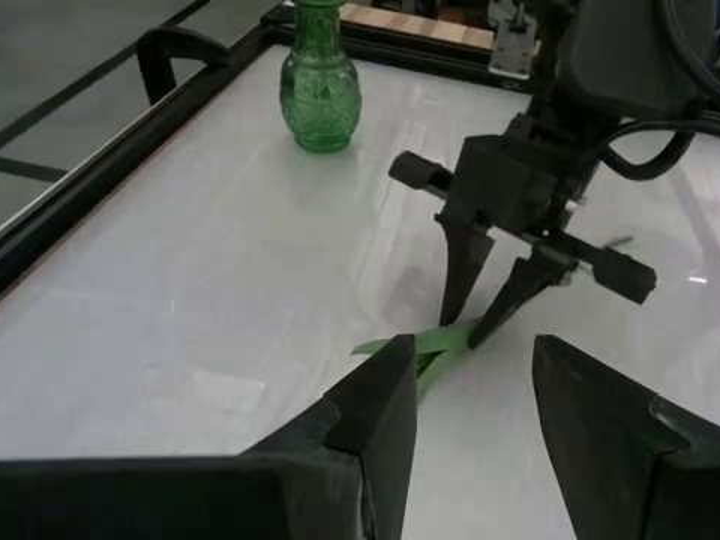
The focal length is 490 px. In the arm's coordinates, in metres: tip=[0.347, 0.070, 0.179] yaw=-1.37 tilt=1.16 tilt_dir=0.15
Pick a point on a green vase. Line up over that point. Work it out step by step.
Green vase: pixel (321, 99)
Going straight down, the gripper lands: below the image
Error right in the image ≈ -0.095 m
Error up in the image ≈ 0.347 m
Image right, in the arm's axes = (cos(yaw), sin(yaw)) = (cos(-1.37), sin(-1.37)) = (0.199, -0.980)
Image up, in the arm's axes = (-sin(yaw), cos(yaw)) = (0.980, 0.199)
Move = error right × image right + error up × image up = -0.095 × (0.199, -0.980) + 0.347 × (0.980, 0.199) = (0.321, 0.162) m
New position = tip + move = (0.347, 0.070) + (0.321, 0.162) = (0.668, 0.232) m
Length of the move = √(0.321² + 0.162²) = 0.360 m
Lined up to begin with (within 0.02 m)? 0.360 ≥ 0.02, so no
